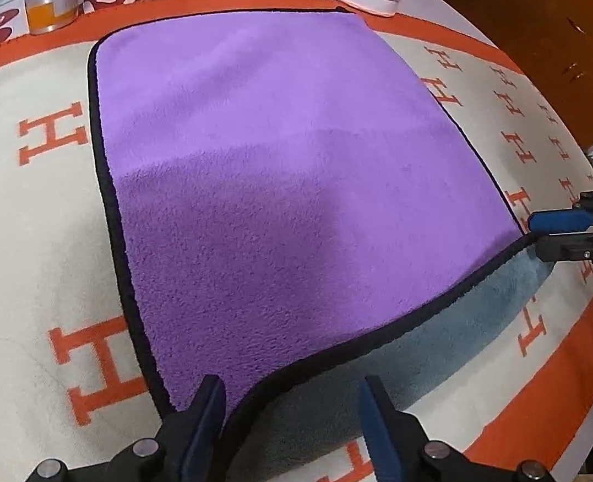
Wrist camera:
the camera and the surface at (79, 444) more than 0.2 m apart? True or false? false
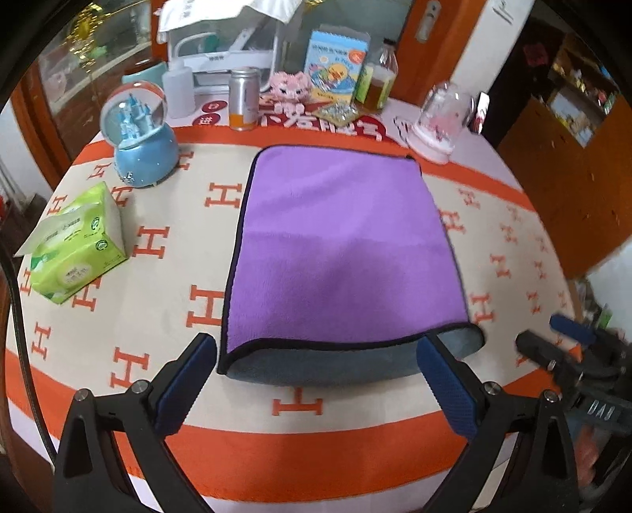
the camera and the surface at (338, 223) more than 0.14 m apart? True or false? true
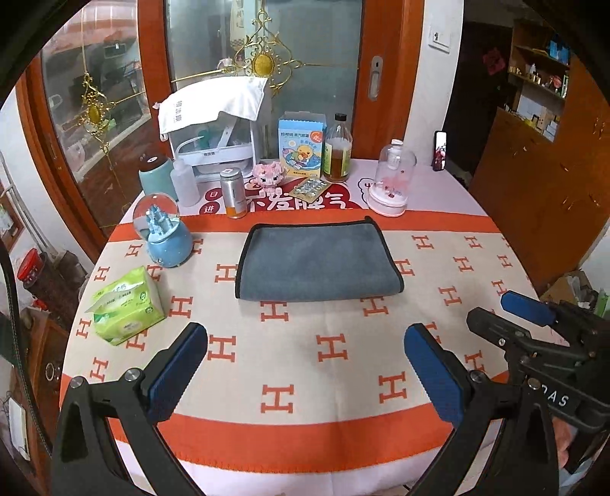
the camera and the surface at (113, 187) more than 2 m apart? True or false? false
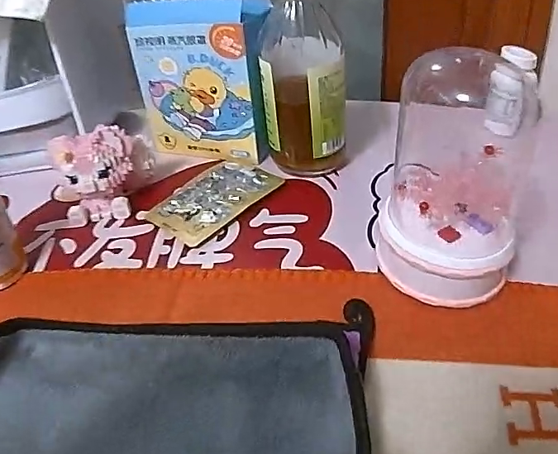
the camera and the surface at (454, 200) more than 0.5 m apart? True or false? false
